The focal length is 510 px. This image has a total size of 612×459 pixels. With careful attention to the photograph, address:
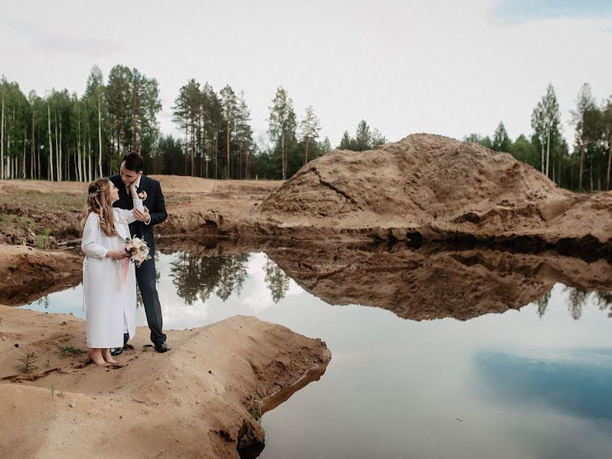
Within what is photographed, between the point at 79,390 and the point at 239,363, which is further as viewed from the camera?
the point at 239,363

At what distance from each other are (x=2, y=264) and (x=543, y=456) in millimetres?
10342

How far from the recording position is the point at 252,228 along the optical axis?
21.5m

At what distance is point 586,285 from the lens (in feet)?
38.8

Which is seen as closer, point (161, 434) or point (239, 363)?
point (161, 434)

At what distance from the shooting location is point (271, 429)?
4.58 meters

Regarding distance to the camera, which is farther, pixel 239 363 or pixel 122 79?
pixel 122 79

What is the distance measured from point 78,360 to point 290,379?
7.42ft

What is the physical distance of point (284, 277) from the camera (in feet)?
40.8

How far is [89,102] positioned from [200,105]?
11323mm

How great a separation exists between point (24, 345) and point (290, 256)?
1080cm

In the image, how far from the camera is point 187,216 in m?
21.6

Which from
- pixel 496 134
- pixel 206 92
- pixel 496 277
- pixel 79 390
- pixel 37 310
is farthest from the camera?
pixel 496 134

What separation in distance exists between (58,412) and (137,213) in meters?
2.38

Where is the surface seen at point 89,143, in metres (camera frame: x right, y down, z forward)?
(-19.31, -7.66, 45.03)

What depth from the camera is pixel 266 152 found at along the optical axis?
70934 mm

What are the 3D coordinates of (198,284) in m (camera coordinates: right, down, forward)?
(-2.29, 1.18, 10.85)

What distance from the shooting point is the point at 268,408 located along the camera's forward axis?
5023 millimetres

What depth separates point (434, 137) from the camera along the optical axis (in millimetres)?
26875

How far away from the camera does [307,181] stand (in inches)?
950

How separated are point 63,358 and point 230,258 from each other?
9851 millimetres

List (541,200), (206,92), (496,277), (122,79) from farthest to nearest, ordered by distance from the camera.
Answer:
(206,92), (122,79), (541,200), (496,277)

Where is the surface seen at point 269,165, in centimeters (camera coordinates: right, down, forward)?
(-418, -732, 5856)
